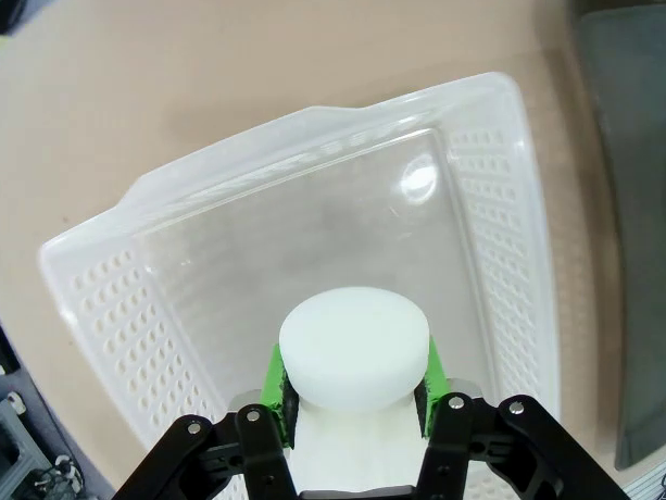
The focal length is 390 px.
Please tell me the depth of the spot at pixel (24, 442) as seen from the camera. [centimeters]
120.2
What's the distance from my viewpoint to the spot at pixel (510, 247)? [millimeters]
166
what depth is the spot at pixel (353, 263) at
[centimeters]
21.9
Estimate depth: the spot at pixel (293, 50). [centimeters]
18.8
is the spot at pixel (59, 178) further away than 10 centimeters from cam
Yes.
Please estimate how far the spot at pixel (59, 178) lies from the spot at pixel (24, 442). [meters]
1.799
